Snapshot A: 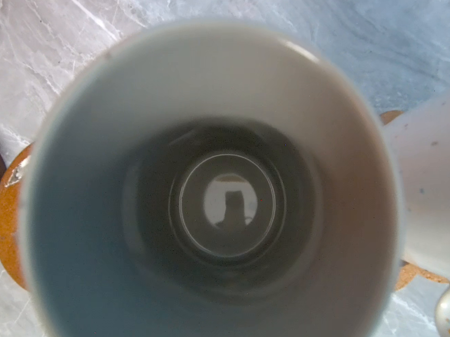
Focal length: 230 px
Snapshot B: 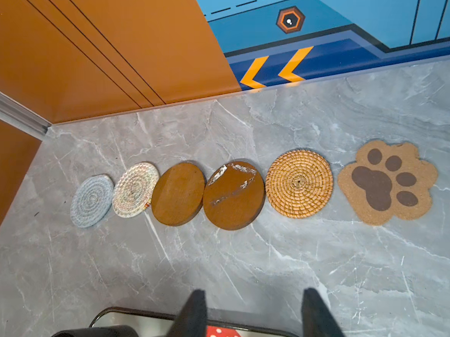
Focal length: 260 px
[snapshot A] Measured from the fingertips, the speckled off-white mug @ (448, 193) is 0.09 m away.
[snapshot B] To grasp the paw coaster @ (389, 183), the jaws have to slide right.
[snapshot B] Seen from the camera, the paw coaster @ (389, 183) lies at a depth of 0.36 m.
